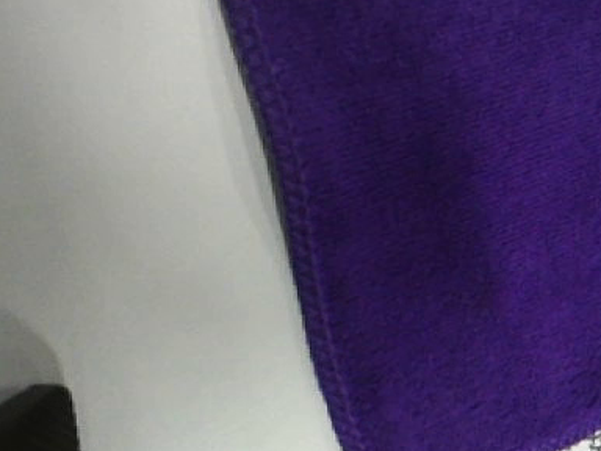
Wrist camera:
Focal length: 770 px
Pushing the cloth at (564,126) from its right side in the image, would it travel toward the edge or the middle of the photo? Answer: the middle
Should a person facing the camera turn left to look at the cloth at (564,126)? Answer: yes
